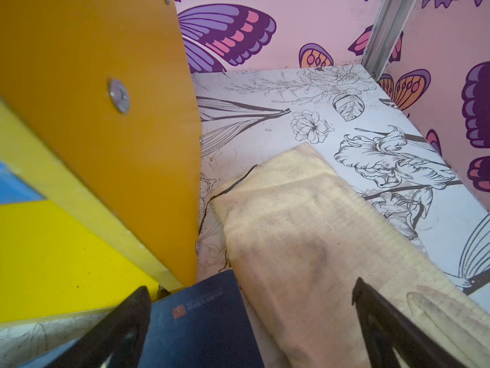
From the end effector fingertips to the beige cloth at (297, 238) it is 0.094 m.
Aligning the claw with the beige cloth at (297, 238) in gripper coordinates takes 0.041 m right and 0.036 m down.
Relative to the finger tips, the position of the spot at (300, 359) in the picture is lower.
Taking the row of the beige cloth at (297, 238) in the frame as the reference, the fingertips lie below it.
